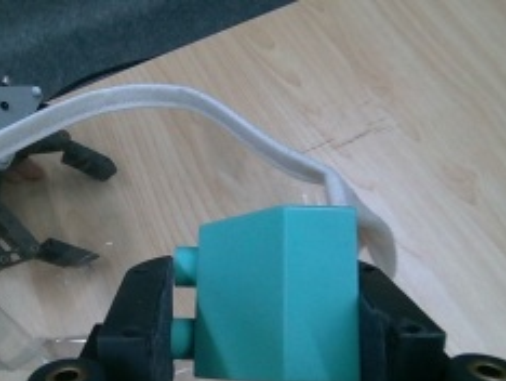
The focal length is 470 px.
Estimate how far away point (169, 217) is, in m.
0.37
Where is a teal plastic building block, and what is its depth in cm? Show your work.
Location: (271, 267)
Opposite edges: (197, 295), (357, 295)
Apparent size = 357 − 197 = 160 px
True size ≈ 3.2 cm
Distance = focal length × true size ÷ apparent size = 470 × 3.2 ÷ 160 = 9.4 cm
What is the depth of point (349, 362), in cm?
8.3
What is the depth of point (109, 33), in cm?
130.6
